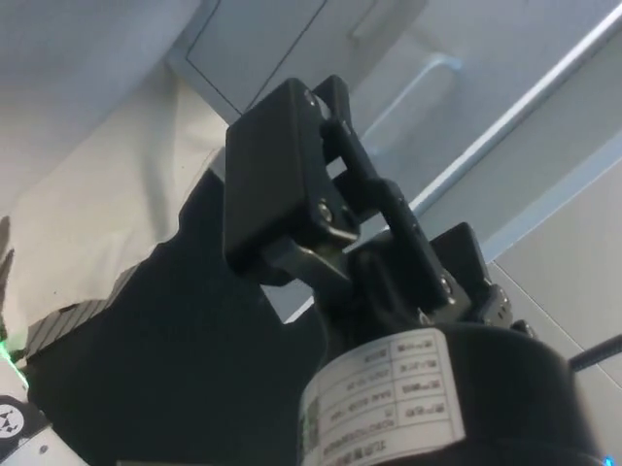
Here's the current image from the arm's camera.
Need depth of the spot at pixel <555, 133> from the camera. 46.5 centimetres.
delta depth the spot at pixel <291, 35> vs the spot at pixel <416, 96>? 18.4 centimetres.
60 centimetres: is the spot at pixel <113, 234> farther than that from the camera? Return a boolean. True
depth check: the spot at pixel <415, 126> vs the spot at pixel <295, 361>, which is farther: The spot at pixel <295, 361>.
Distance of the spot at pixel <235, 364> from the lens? 119.8 centimetres.
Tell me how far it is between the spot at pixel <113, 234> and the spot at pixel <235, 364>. 44.8 centimetres.
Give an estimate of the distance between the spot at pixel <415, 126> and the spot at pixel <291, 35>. 22.7 centimetres.
